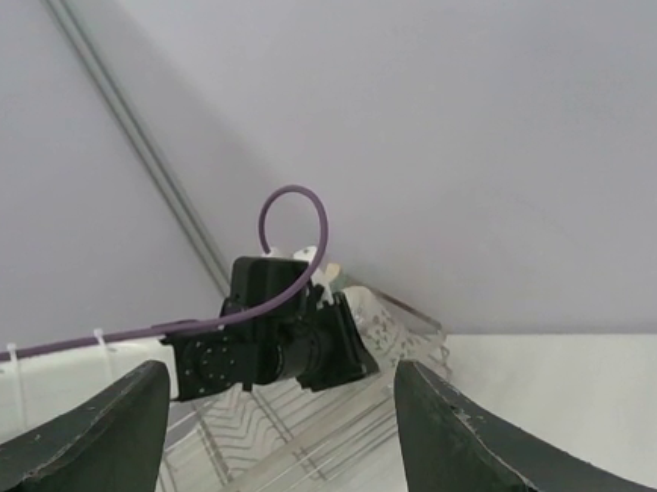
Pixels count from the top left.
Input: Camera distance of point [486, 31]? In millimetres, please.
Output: Estimated at 624 millimetres.
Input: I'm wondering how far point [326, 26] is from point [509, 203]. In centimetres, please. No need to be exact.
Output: It comes to 30 centimetres.
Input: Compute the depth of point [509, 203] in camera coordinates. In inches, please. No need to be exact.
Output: Roughly 28 inches.
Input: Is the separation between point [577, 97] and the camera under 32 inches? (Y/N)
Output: Y.
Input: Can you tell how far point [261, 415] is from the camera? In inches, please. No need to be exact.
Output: I'd estimate 35 inches.
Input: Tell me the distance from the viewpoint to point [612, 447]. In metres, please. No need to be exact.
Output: About 0.57 metres from the camera.
